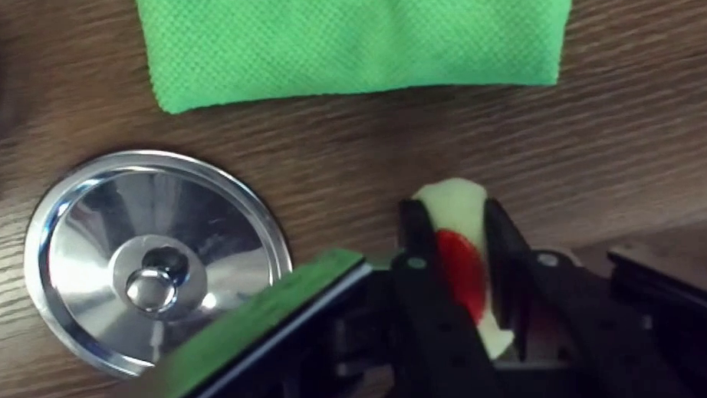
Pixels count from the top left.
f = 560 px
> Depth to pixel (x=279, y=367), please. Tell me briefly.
About 10.0 cm.
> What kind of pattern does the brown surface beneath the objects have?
Wood grain
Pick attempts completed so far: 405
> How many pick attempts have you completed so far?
405 pick attempts
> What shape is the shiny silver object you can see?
Round
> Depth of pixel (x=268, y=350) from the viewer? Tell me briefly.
Close to 9.8 cm.
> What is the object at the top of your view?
A green cloth
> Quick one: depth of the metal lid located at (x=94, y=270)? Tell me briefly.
20.9 cm, roughly.
